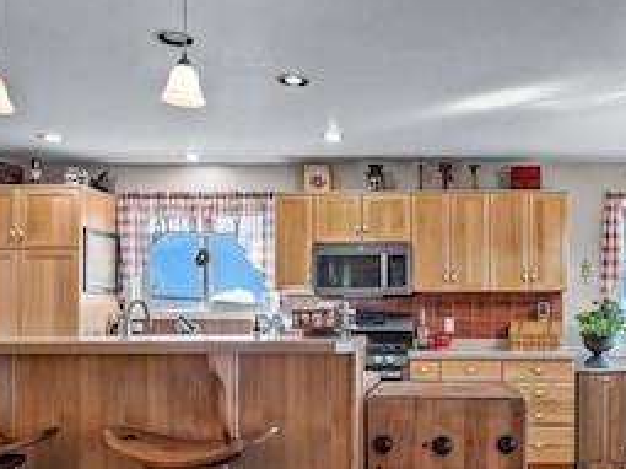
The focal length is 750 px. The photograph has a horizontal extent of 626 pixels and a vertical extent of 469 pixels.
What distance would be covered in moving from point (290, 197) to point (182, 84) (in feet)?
10.4

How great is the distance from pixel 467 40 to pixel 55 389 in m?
2.18

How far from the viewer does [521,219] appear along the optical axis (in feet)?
18.1

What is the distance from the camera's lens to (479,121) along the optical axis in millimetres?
4689

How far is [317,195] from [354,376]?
11.2 ft

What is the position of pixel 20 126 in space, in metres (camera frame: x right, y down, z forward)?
(-1.81, -0.66, 5.27)

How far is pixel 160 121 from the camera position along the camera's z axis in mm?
5004

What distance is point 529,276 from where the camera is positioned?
548cm

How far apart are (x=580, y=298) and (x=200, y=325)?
120 inches

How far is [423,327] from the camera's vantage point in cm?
579

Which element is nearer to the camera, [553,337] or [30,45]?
[30,45]

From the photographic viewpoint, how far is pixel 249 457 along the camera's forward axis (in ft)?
8.27

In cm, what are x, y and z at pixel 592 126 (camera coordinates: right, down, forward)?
(180, -70, 465)

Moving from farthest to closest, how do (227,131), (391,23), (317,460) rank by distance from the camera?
1. (227,131)
2. (391,23)
3. (317,460)

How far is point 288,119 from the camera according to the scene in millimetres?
4818

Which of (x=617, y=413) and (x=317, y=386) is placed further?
(x=617, y=413)

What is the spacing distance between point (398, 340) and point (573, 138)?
1984 millimetres

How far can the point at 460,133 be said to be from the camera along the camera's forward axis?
198 inches

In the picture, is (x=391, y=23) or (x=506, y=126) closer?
(x=391, y=23)

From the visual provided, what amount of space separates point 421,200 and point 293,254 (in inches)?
41.5

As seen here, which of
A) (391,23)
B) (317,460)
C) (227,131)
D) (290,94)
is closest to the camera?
(317,460)

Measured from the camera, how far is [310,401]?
2501mm

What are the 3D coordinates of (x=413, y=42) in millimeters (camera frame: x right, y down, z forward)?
(465, -848, 3414)
